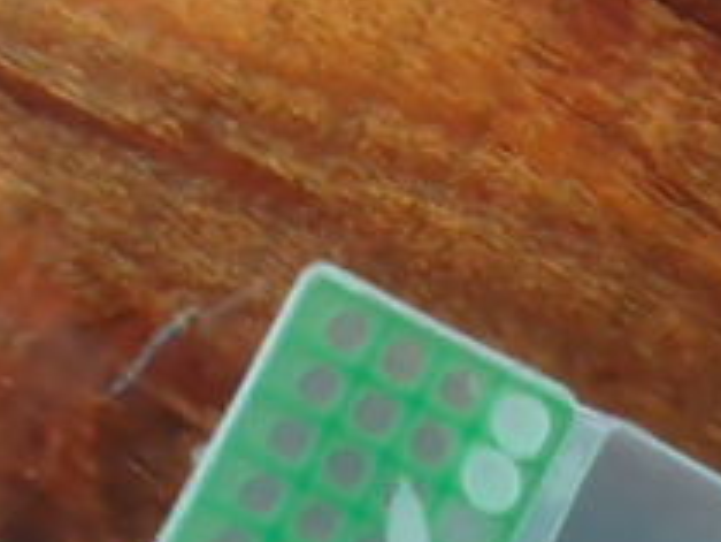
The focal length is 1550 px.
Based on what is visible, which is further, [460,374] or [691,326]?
[691,326]

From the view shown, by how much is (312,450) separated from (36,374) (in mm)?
167

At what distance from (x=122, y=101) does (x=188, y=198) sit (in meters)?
0.042

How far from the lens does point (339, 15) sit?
0.560 meters

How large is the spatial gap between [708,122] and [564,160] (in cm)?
5.6

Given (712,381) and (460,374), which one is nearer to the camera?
(460,374)

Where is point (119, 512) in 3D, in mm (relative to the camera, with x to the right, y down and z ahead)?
(-85, 85, 564)

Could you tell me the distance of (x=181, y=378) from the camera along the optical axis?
1.846 feet

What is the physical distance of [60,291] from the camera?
0.561 meters

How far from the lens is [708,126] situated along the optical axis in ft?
1.851

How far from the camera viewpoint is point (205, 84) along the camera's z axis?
1.835 feet

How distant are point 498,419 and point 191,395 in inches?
6.66

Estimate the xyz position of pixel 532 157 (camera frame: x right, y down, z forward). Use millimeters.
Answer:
(63, -41, 563)

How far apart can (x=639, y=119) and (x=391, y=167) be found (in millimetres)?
93

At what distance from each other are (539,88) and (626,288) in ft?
0.261

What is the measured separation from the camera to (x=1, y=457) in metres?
0.562

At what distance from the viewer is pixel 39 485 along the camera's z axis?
563mm

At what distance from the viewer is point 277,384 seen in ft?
1.412

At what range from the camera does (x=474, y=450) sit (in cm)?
42.8

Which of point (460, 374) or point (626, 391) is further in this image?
point (626, 391)

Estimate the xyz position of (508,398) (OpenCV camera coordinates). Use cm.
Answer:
(4.0, 3.5, 42.5)
